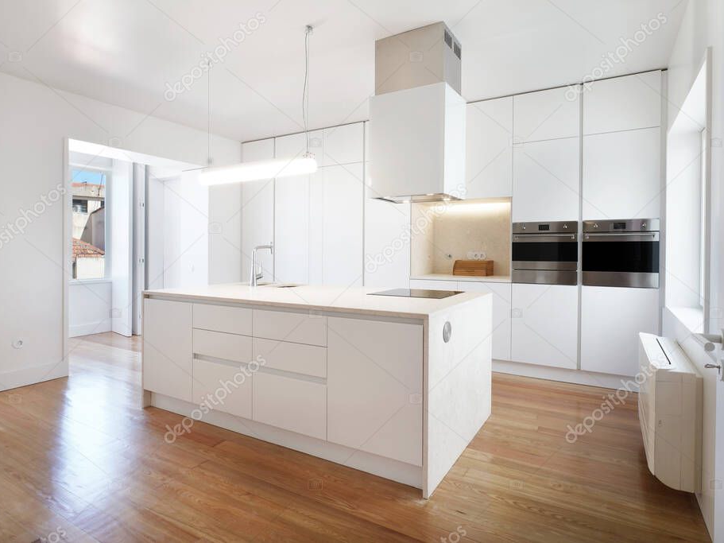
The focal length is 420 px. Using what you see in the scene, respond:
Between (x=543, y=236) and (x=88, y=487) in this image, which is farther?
(x=543, y=236)

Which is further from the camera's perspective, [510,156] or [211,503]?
[510,156]

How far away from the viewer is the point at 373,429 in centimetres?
216

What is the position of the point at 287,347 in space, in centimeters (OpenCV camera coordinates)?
(-43, 44, 247)

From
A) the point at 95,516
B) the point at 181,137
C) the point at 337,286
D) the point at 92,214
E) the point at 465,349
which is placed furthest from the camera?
the point at 92,214

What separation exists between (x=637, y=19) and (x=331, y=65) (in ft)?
7.18

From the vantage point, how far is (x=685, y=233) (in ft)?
10.2

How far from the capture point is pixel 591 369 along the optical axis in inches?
143

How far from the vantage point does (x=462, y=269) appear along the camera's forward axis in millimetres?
4563

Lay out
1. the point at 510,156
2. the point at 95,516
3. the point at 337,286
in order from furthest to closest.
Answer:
the point at 510,156 > the point at 337,286 > the point at 95,516

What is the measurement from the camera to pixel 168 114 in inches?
190

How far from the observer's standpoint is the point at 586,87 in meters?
3.65

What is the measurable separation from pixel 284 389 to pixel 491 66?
2.95 m

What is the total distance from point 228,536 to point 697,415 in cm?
219

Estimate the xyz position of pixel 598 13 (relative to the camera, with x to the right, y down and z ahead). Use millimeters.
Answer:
(1506, -1646, 2671)

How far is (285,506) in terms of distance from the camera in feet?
6.50

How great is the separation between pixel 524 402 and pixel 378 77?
267 centimetres

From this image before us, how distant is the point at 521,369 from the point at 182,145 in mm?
4626

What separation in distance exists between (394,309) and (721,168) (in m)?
1.42

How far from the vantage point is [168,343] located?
3062 millimetres

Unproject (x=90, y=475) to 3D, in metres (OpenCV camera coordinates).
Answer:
(-1.42, 1.06, 2.26)

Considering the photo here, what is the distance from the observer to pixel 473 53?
3.22m

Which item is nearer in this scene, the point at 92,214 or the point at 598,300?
the point at 598,300
